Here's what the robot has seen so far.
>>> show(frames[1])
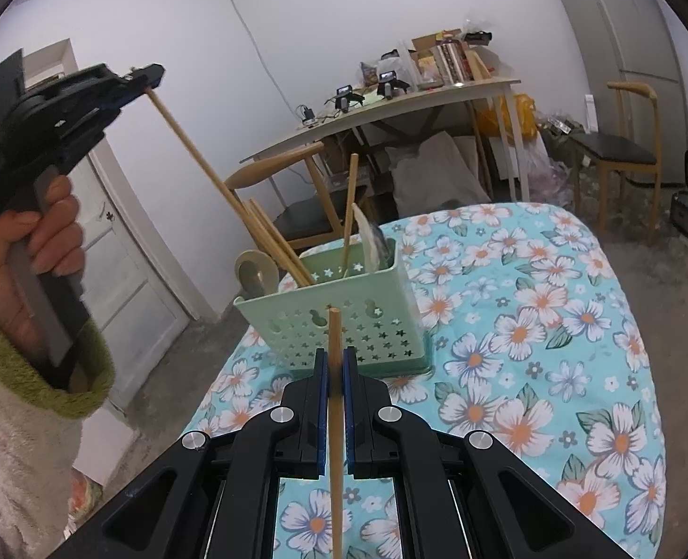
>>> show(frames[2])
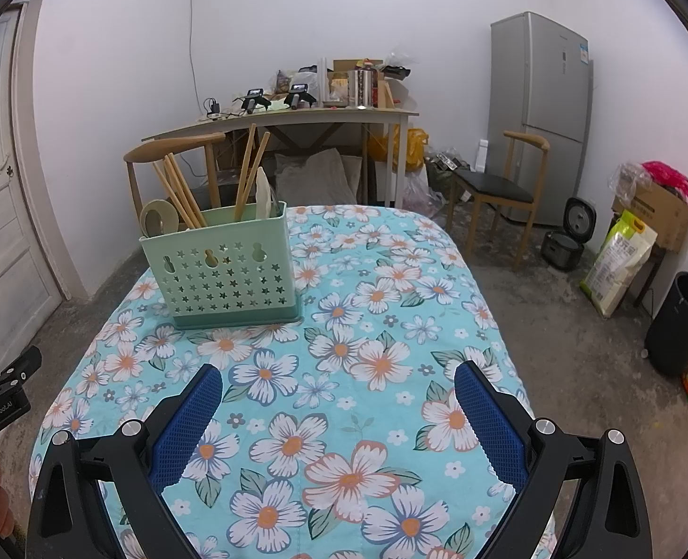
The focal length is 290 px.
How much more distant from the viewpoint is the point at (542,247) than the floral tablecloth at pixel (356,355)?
approx. 113.9 cm
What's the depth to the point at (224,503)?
approx. 17.2 cm
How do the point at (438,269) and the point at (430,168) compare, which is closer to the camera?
the point at (438,269)
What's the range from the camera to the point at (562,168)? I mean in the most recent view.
approx. 154.4 cm
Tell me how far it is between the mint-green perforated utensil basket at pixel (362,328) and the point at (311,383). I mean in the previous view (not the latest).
approx. 19.3 cm
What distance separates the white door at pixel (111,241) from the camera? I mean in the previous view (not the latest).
approx. 123.9 cm
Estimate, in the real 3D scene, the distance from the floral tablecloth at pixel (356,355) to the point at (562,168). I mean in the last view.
approx. 218.6 cm
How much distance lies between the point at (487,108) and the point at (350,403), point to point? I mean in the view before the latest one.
approx. 204.1 cm
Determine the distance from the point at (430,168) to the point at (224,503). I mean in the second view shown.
approx. 215.0 cm
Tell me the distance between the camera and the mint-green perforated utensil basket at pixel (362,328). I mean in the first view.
approx. 28.3 cm
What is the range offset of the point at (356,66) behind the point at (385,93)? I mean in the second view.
approx. 46.9 cm
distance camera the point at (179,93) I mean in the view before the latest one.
approx. 134.0 cm
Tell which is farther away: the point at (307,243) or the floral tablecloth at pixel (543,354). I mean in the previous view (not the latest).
the point at (307,243)
